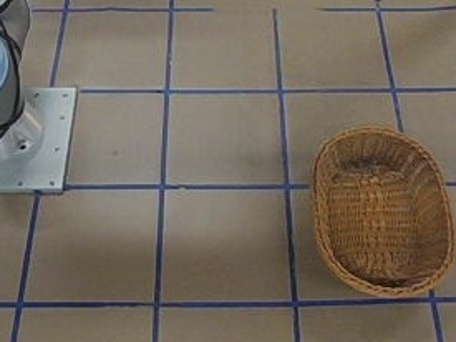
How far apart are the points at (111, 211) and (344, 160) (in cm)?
45.6
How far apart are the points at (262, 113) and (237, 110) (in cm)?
5.2
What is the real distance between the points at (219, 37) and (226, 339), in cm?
70.7
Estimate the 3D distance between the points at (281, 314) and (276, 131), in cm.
39.7
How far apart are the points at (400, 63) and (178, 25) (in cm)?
50.4
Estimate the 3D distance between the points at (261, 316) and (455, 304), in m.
0.34
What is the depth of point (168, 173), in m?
1.20
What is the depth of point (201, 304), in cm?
106.4
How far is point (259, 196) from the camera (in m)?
1.17
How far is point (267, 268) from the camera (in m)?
1.10
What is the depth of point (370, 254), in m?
1.09
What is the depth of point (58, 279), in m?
1.09
